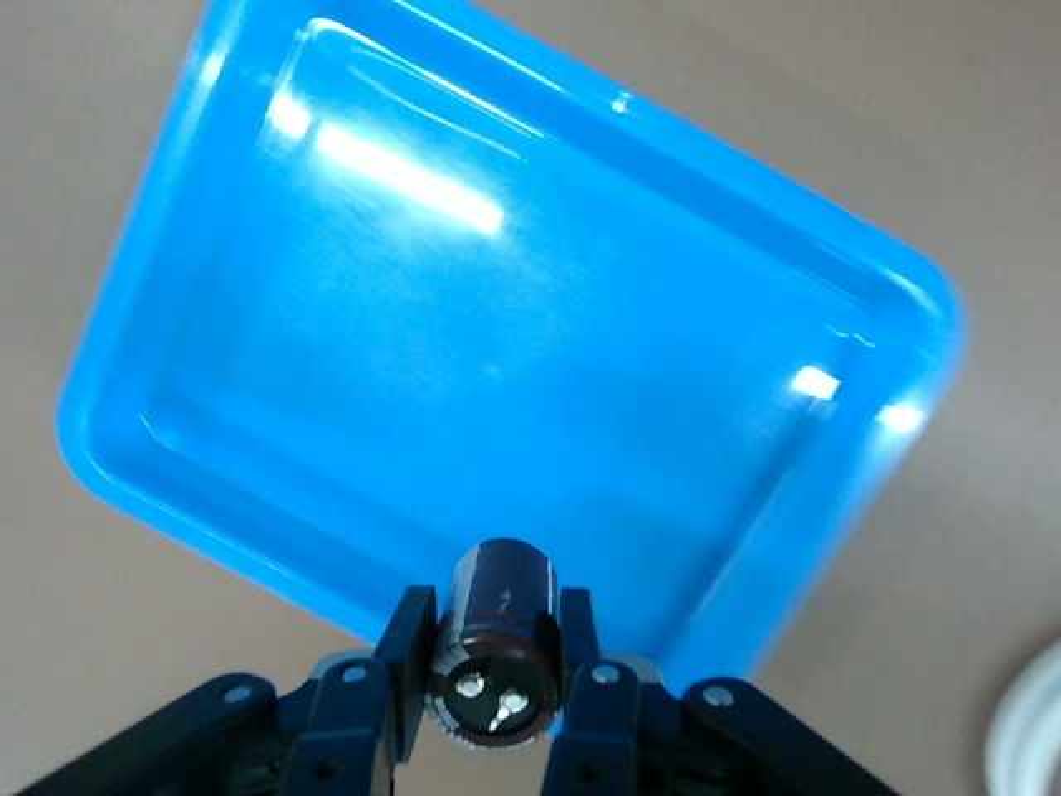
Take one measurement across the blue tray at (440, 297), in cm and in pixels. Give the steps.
Actual size ≈ 33.1 cm
Edge pixels: (146, 177), (836, 547)
Apparent size = √((836 − 146)² + (547 − 177)²) = 783 px
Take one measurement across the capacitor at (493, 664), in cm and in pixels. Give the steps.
Actual size ≈ 4.9 cm
Edge pixels: (493, 539), (493, 747)
Apparent size = 747 − 539 = 208 px
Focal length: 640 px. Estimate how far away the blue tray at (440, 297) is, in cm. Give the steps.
Distance = focal length × actual size ÷ apparent size = 640 × 33.1 ÷ 783 = 27.1 cm
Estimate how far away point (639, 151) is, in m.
0.262
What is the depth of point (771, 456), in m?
0.301
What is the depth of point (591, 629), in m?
0.140
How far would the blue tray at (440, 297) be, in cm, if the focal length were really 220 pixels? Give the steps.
Distance = focal length × actual size ÷ apparent size = 220 × 33.1 ÷ 783 = 9.3 cm
